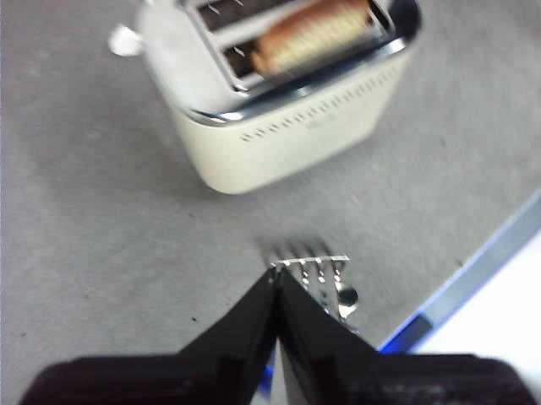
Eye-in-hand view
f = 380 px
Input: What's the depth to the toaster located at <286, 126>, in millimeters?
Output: In camera coordinates, the toaster located at <286, 126> has a depth of 360mm.
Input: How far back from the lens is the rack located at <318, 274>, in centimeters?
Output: From the lens, the rack located at <318, 274> is about 45.5cm away.
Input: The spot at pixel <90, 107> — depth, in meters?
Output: The spot at pixel <90, 107> lies at roughly 0.521m from the camera.
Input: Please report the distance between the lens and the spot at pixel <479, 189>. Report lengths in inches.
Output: Along the camera's viewing axis, the spot at pixel <479, 189> is 19.9in out.
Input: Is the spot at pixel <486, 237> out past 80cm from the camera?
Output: no
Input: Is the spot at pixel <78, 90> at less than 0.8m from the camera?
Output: yes
